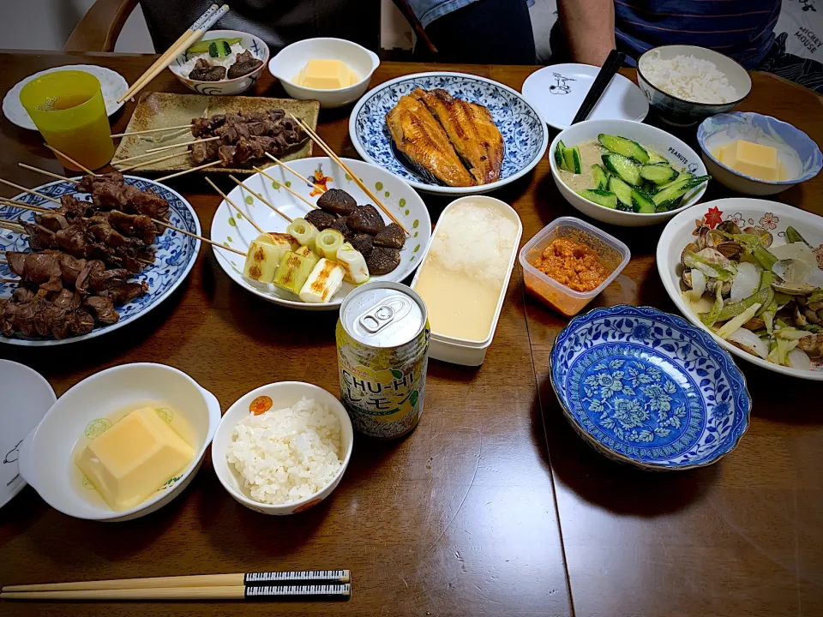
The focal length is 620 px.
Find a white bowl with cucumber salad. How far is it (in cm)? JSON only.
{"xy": [626, 171], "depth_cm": 65.4}
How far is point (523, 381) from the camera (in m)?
0.522
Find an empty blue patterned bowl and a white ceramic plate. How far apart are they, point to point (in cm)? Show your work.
Empty blue patterned bowl: at (649, 387), depth ≈ 51.3 cm
White ceramic plate: at (297, 208), depth ≈ 65.2 cm
Gap in the image plane ≈ 36.2 cm
Depth gap = 65.2 - 51.3 = 13.9 cm
Total distance = sqrt(gap in the image plane^2 + depth gap^2) = sqrt(36.2^2 + 13.9^2) = 38.8 cm
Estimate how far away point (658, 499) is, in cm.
45.9
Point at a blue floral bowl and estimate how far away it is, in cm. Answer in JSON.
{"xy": [462, 86], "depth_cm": 78.6}
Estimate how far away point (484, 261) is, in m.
0.564
